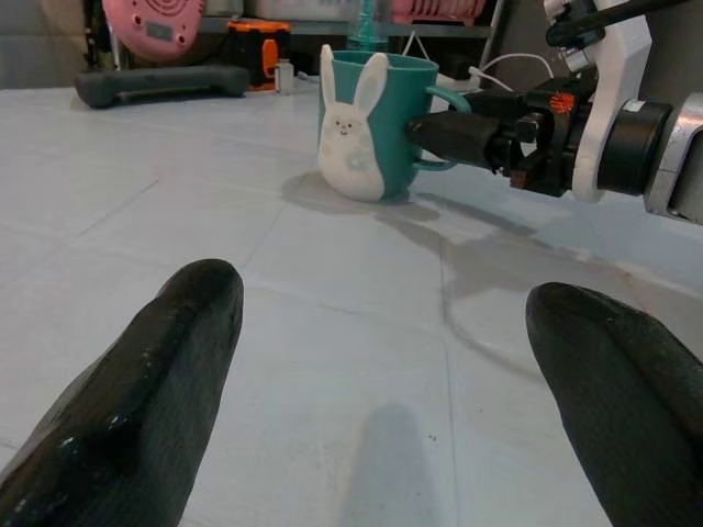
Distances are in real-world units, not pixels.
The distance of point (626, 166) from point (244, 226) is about 8.6 in.
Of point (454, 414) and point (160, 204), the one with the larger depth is point (160, 204).
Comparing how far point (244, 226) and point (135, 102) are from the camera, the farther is point (135, 102).
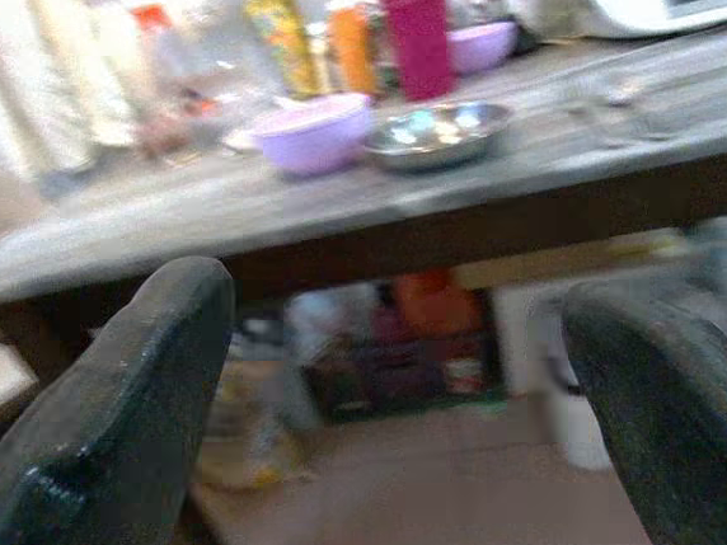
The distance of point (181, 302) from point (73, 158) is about 47.0 in.
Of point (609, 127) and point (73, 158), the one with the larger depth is point (73, 158).
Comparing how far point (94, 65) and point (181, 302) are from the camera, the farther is point (94, 65).
